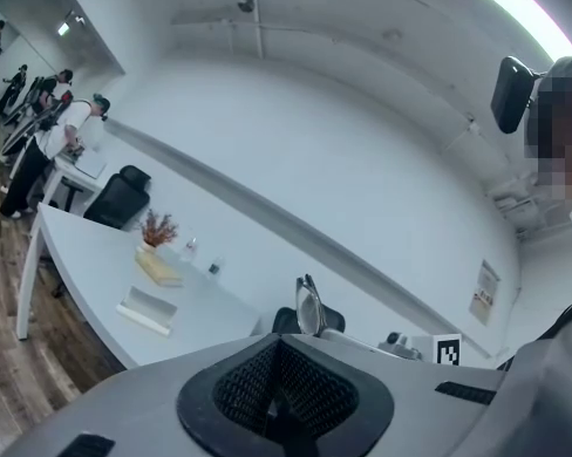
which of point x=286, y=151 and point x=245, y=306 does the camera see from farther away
Looks like point x=286, y=151.
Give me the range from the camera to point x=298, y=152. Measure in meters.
Point x=298, y=152 sits about 1.38 m away.
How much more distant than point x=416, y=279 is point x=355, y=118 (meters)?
I'd say 0.32 m.
